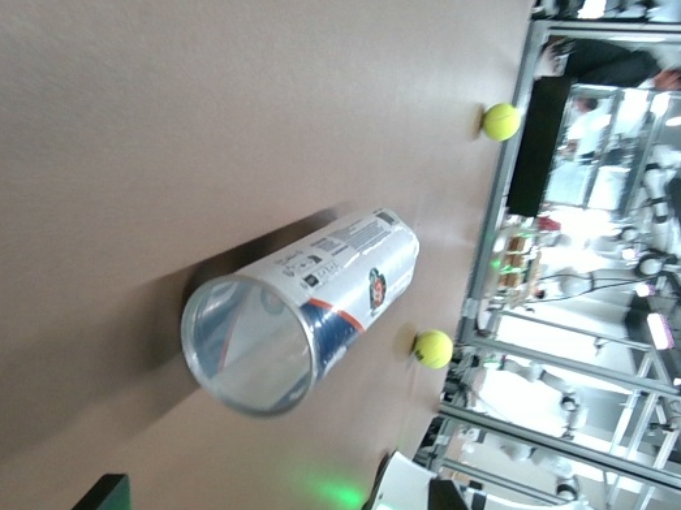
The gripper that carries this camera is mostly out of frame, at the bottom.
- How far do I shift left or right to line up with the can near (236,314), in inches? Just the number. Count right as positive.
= -1.1
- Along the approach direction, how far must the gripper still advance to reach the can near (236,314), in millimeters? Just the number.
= 100
